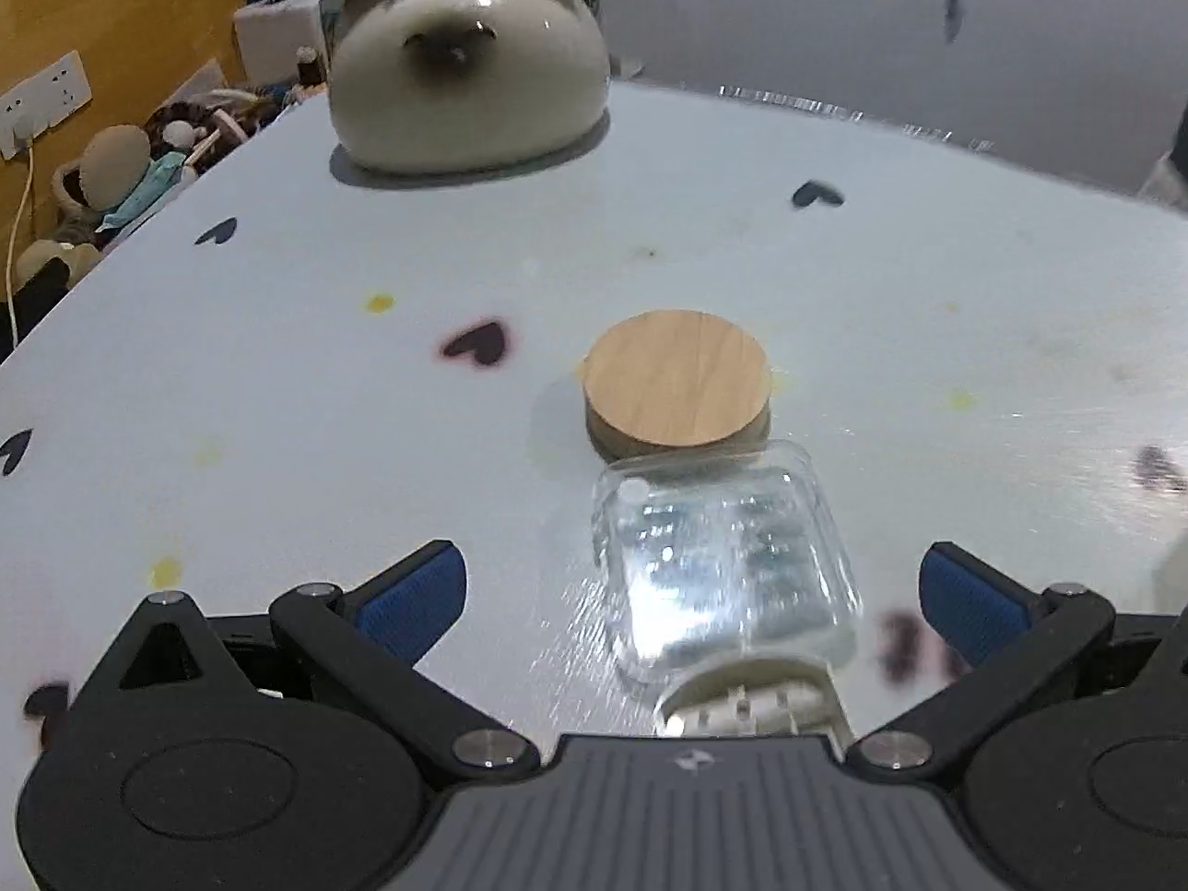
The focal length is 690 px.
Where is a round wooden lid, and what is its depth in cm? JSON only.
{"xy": [678, 384], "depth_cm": 24.2}
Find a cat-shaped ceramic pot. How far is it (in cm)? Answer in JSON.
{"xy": [469, 75], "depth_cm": 32.7}
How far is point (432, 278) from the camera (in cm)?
30.6
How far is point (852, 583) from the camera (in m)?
0.209
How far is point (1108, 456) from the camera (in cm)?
24.5
